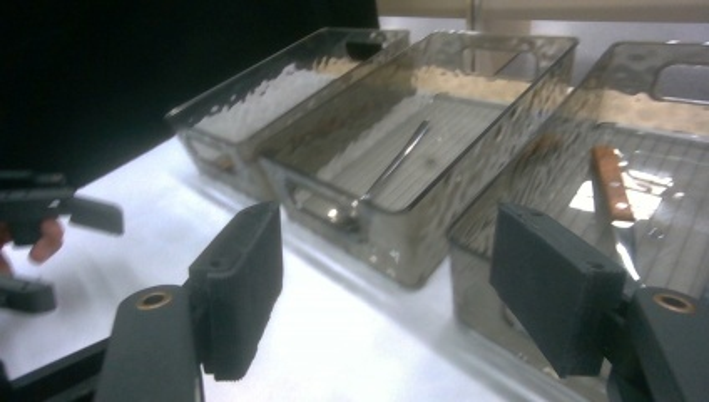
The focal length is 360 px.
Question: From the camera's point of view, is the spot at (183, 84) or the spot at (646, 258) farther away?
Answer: the spot at (183, 84)

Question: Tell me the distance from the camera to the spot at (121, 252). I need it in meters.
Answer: roughly 0.356 metres

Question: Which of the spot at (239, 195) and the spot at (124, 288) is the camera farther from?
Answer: the spot at (239, 195)

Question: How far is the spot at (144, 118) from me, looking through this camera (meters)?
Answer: roughly 0.550 metres

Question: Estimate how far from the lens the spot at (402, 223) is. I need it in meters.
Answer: roughly 0.209 metres

